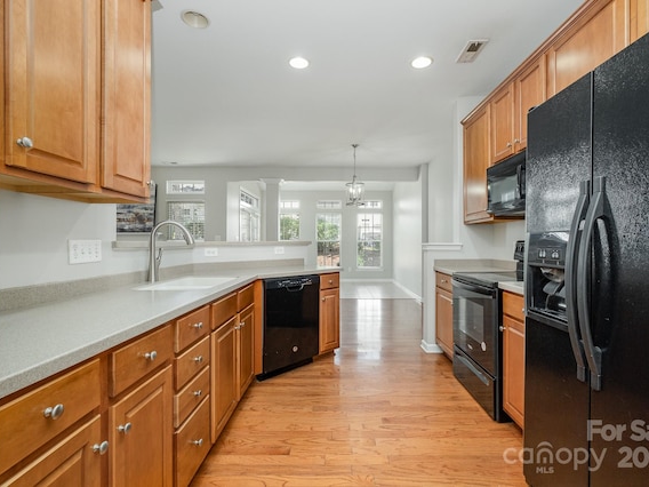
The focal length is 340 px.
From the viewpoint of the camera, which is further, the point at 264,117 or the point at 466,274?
the point at 264,117

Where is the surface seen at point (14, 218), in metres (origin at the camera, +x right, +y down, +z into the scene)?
(-1.21, -0.10, 1.40)

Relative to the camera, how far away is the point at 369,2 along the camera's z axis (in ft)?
7.17

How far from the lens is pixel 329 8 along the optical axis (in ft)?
7.39

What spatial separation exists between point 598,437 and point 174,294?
6.01 feet

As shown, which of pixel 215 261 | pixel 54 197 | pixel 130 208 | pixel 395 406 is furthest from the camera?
pixel 130 208

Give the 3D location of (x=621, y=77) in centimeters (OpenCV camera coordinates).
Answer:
(92, -51, 102)

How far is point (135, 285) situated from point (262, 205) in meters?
8.34

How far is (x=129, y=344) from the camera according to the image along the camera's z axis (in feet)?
3.63

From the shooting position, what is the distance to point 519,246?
2.42m

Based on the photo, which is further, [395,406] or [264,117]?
[264,117]

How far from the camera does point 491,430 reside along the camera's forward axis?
206 cm

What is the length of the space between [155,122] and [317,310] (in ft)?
10.8

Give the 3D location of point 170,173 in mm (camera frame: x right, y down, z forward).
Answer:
(-3109, -1427, 7142)

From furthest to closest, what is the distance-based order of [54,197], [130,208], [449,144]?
[130,208] > [449,144] > [54,197]

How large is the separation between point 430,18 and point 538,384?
91.7 inches

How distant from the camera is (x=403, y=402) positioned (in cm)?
244

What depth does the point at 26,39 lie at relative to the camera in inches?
41.1

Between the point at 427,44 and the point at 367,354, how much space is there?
2.82m

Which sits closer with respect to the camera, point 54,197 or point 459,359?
point 54,197

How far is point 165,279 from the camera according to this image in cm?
252

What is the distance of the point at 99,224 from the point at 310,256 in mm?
2627

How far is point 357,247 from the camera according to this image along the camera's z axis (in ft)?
34.3
